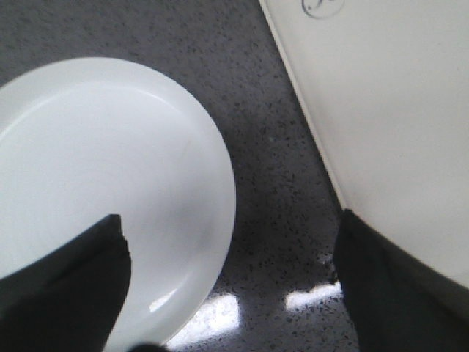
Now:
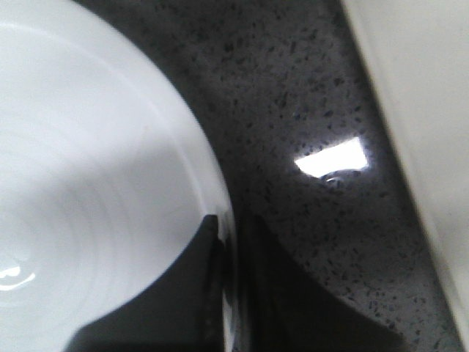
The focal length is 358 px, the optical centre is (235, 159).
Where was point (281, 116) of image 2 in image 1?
[261, 136]
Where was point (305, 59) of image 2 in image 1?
[274, 108]
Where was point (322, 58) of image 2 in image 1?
[282, 108]
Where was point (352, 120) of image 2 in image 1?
[298, 140]
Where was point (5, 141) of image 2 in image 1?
[108, 145]
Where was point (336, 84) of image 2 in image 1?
[290, 121]
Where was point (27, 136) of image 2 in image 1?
[121, 143]
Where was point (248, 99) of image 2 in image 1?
[244, 127]
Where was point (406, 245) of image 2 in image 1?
[330, 210]
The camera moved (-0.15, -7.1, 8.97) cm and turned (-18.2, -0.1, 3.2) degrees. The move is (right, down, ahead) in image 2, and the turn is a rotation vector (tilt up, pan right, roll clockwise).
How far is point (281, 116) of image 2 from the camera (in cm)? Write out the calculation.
Match in image 1: (261, 136)
Lens distortion: small
With the camera's turn undone = (261, 136) rotated by (18.2, 0.1, -3.2) degrees = (259, 14)
Parallax in y = 14 − 116 = -102 px
Pixels from centre = 14 − 159 = -145 px
Depth = (focal length × move down − pixels from centre × move ahead) ÷ parallax = (358 × (-7.1) − (-145) × 8.97) ÷ (-102) = (-2541.8 − (-1300.65)) ÷ (-102) = -1241.15 ÷ (-102) = 12.2 cm
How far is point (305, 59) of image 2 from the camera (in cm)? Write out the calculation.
Match in image 1: (274, 108)
Lens distortion: small
With the camera's turn undone = (274, 108) rotated by (18.2, 0.1, -3.2) degrees = (272, -20)
Parallax in y = -20 − 59 = -79 px
Pixels from centre = -20 − 159 = -179 px
Depth = (focal length × move down − pixels from centre × move ahead) ÷ parallax = (358 × (-7.1) − (-179) × 8.97) ÷ (-79) = (-2541.8 − (-1605.63)) ÷ (-79) = -936.17 ÷ (-79) = 11.9 cm
